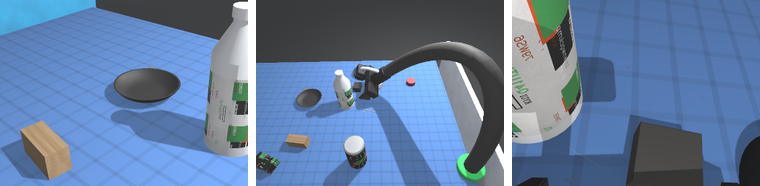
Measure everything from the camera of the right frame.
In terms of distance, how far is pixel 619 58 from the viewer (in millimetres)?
183

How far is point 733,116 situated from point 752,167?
0.048m

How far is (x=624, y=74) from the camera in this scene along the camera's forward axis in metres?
0.175

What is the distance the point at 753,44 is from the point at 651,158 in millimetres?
197

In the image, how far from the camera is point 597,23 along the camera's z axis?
200 millimetres

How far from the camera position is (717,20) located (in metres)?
0.237

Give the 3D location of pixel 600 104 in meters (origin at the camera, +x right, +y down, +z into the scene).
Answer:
(-0.028, 0.009, 0.156)

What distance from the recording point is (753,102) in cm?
18.4

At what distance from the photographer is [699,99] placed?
0.175 meters

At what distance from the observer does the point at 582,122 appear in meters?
0.147

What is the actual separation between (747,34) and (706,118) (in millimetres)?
137

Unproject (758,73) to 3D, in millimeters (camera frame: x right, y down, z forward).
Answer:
(130, -21, 204)

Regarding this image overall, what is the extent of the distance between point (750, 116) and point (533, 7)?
184 millimetres

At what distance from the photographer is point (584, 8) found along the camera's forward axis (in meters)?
0.207

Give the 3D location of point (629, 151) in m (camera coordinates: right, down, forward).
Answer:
(-0.004, 0.043, 0.142)

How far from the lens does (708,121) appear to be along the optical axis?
6.51 inches
